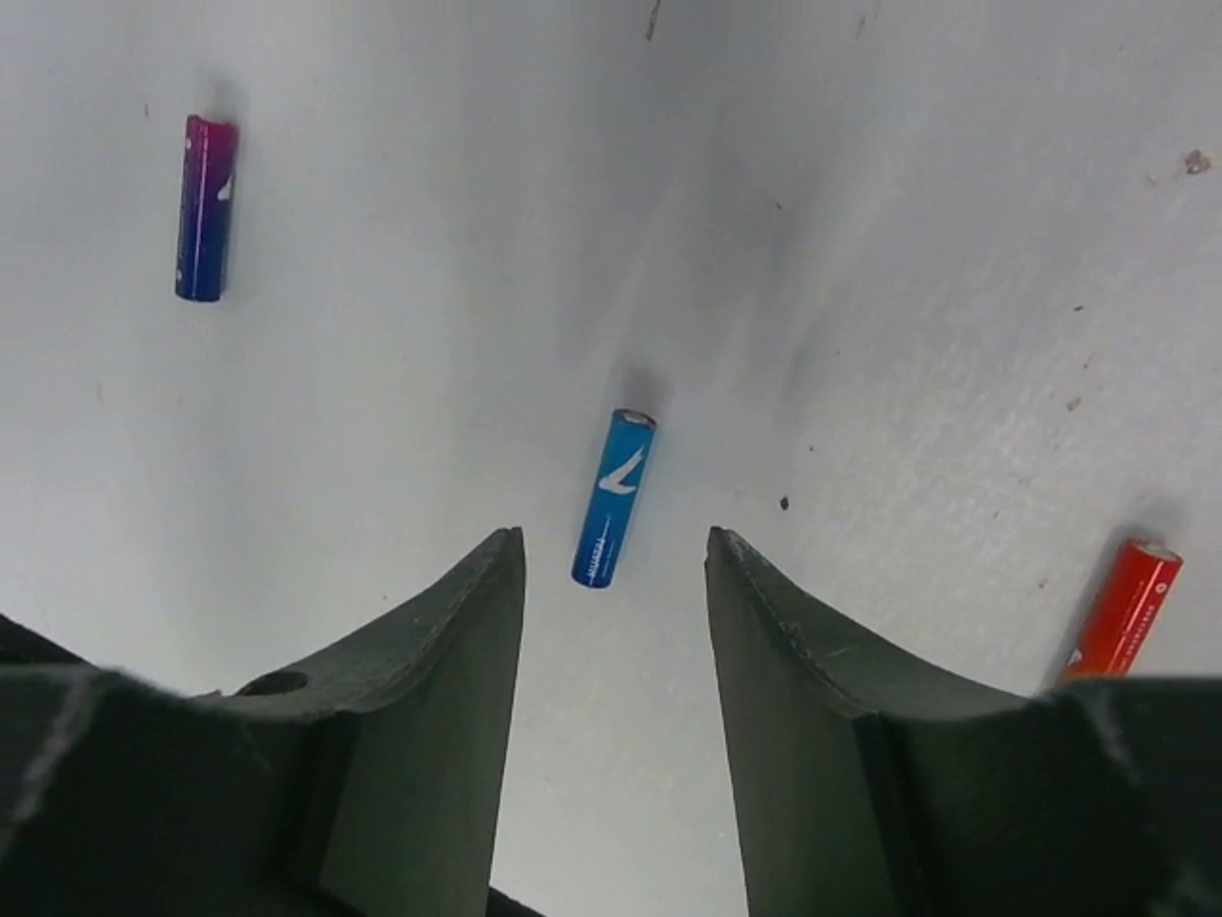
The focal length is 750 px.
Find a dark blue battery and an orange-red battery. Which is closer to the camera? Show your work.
Dark blue battery: at (205, 211), depth ≈ 17.8 cm
Orange-red battery: at (1127, 606), depth ≈ 15.2 cm
Compare the depths: 15.2 < 17.8
Answer: orange-red battery
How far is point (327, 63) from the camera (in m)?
0.167
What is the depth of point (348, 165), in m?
0.173
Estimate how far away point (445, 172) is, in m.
0.168
